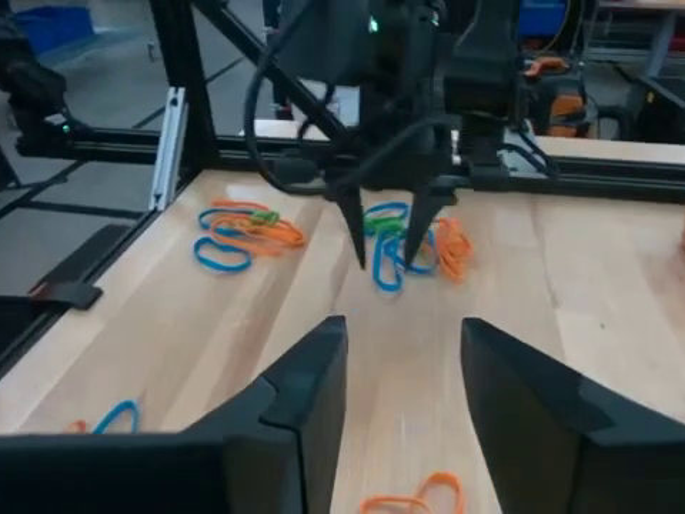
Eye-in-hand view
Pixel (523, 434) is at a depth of 7.3 centimetres.
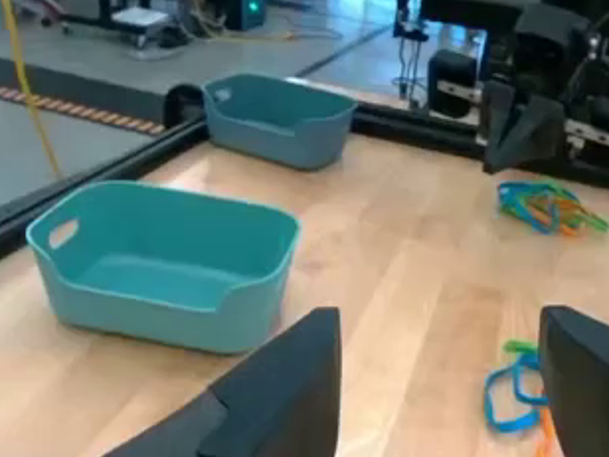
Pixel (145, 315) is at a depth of 38.6 centimetres.
